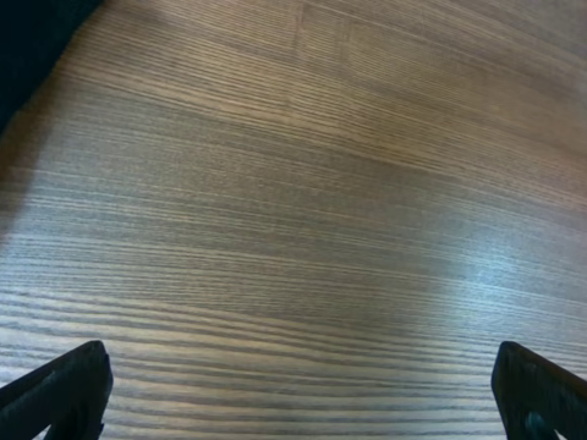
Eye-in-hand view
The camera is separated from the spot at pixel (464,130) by thirty-two centimetres.
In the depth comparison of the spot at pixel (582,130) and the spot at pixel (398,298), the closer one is the spot at pixel (398,298).
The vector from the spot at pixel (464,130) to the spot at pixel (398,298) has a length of fifteen centimetres.
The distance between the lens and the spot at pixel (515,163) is thirty-three centimetres.
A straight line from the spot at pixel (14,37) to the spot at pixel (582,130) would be forty-four centimetres long.
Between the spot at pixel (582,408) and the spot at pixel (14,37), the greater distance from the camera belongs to the spot at pixel (14,37).
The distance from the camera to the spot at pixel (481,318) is thirty centimetres.
